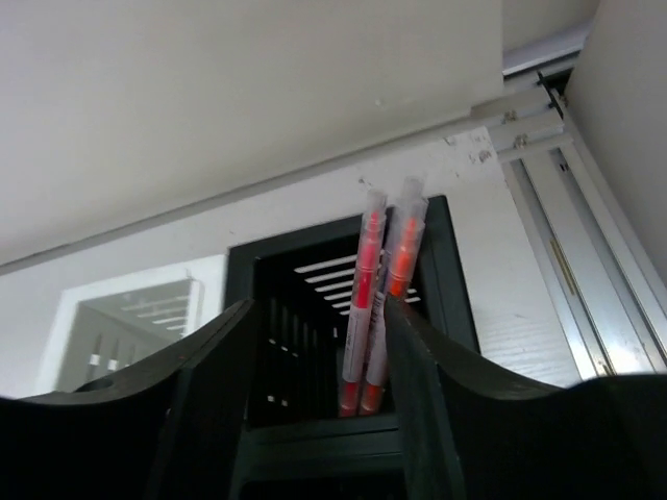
Operator: Estimate the camera's range to point (11, 268). I need it in cm.
Robot: 50.2
Operator: i need the depth for point (440, 246)
I need it in cm.
Robot: 16.5
Operator: By how much does the camera's distance to point (26, 308) exceed its distance to point (235, 130) in cm?
Robot: 8.3
